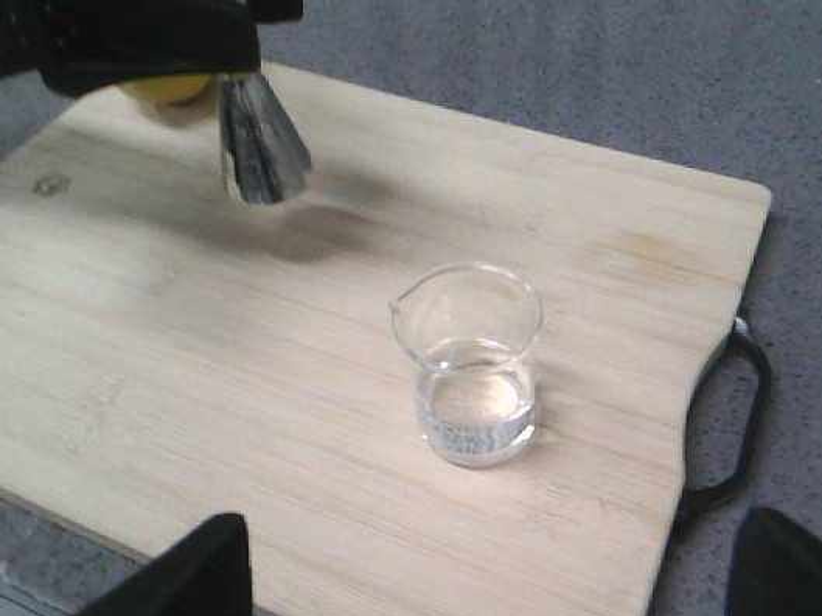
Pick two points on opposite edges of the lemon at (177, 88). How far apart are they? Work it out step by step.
Physical size ≈ 4.1 cm
Edges: (127, 92), (206, 87)
Apparent size = √((206 − 127)² + (92 − 87)²) = 79 px
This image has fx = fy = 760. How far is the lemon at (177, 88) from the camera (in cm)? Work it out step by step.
Depth = focal length × physical size / apparent size = 760 × 4.1 / 79 = 39.4 cm
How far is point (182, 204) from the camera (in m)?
0.378
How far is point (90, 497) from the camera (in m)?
0.281
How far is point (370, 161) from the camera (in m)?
0.401
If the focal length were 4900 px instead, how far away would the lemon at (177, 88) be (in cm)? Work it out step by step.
Depth = focal length × physical size / apparent size = 4900 × 4.1 / 79 = 254.3 cm
